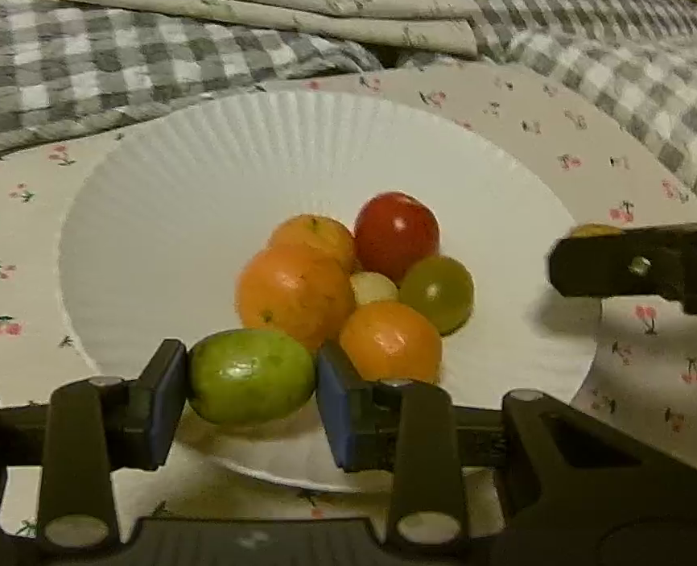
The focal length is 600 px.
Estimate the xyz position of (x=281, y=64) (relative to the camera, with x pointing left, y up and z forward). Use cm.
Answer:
(3.9, 13.2, 34.6)

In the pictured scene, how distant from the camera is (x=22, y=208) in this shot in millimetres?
261

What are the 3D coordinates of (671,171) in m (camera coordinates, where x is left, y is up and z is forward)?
(-0.207, 0.063, 0.336)

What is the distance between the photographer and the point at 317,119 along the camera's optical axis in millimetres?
293

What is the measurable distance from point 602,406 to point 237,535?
0.209m

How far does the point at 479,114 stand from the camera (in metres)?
0.362

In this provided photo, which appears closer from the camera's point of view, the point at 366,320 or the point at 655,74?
the point at 366,320

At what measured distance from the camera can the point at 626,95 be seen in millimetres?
358

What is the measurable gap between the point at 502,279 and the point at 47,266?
0.652 ft

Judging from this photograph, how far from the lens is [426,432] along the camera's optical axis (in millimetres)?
91

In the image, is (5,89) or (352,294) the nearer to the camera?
(352,294)

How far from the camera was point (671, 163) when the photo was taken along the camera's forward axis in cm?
33.6

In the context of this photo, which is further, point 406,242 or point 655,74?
point 655,74

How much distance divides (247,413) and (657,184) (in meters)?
0.285

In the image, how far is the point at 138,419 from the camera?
0.334ft

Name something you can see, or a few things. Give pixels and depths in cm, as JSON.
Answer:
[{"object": "green fruit", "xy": [251, 375], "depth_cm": 13.9}]

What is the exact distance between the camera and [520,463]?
3.38 inches

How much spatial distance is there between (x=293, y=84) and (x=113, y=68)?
0.107 meters
